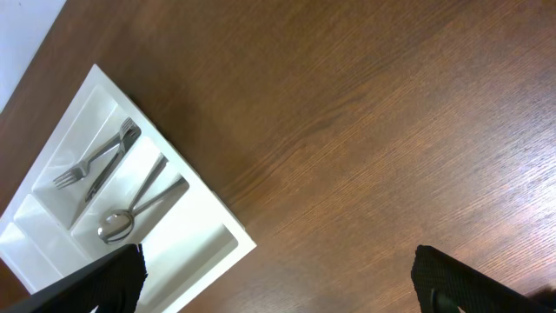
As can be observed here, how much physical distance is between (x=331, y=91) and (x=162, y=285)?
0.42 metres

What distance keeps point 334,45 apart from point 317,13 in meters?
0.04

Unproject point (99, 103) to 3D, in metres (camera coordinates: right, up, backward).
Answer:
(-0.265, 0.078, -0.421)

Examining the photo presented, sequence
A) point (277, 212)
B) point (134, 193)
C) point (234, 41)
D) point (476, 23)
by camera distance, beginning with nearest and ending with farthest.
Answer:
point (476, 23)
point (234, 41)
point (277, 212)
point (134, 193)

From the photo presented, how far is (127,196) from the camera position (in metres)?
0.47

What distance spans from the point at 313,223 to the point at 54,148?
0.41 meters

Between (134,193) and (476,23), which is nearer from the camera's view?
(476,23)

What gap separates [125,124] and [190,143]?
0.374 ft

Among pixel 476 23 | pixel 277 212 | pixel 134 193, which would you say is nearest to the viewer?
pixel 476 23

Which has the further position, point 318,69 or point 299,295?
point 299,295

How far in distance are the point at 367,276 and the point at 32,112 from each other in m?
0.62

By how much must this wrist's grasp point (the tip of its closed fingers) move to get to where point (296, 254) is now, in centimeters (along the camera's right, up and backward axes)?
(3.1, -10.8, -31.4)

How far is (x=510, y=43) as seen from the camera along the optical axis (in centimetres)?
29.7

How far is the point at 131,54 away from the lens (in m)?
0.43

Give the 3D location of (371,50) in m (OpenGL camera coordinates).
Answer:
(0.114, 0.125, -0.336)

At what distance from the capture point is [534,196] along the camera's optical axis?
316mm

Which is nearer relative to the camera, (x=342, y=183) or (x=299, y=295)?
(x=342, y=183)

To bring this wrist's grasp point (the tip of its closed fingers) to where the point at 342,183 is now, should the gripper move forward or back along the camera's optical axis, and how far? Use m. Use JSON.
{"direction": "forward", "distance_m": 0.278}

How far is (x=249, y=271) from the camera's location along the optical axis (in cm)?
43.5

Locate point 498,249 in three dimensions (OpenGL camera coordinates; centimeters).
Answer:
(26.8, -11.3, -33.6)

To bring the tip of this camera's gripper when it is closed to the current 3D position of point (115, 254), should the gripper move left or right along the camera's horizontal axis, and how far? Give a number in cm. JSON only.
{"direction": "left", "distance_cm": 4.6}

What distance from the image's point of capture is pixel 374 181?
0.36 meters

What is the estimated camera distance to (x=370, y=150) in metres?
0.36

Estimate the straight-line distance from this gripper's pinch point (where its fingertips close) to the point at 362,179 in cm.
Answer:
29.3

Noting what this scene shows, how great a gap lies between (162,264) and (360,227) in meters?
0.33

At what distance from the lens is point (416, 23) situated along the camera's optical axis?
0.32 m

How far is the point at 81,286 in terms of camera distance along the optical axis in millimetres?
66
